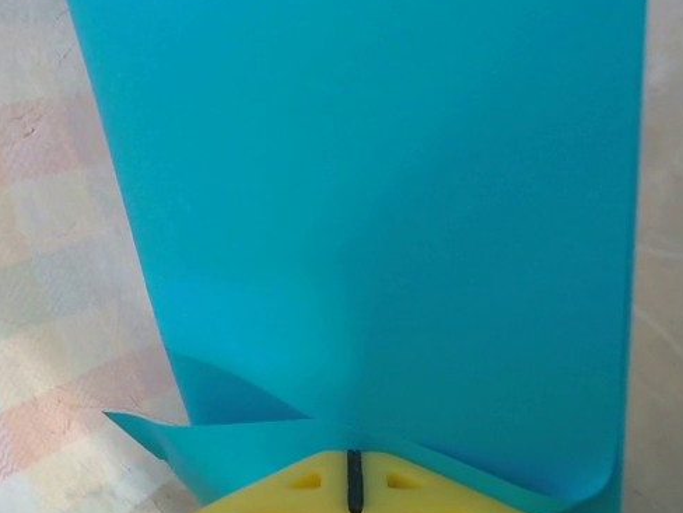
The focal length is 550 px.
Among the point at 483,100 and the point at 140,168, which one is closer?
the point at 483,100

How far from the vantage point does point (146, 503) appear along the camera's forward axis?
6.99 inches

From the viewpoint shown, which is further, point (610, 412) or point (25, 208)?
point (25, 208)

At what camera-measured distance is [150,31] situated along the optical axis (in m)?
0.090

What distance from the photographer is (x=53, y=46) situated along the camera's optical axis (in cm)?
11.8

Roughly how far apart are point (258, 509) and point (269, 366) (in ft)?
0.105

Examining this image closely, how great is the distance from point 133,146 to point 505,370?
0.078m

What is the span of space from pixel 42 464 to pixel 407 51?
0.280m

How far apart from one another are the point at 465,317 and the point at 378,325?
15 millimetres

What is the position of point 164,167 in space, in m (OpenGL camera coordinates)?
(-0.032, 0.016, -0.100)

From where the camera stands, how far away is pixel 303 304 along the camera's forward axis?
0.287 ft

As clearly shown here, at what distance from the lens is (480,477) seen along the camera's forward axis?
75mm

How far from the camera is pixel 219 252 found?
0.098 meters

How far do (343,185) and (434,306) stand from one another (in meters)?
0.020

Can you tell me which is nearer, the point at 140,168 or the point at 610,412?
the point at 610,412

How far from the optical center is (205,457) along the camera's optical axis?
4.79 inches

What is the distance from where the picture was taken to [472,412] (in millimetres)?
72

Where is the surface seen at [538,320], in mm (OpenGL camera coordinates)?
(22, -7, -61)

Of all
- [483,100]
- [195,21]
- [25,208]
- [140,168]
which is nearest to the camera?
[483,100]

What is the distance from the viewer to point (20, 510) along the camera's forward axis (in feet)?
1.167

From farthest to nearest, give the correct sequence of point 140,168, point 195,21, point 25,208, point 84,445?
point 84,445 → point 25,208 → point 140,168 → point 195,21

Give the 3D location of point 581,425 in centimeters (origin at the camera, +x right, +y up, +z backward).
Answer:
(2.8, -1.9, -6.2)
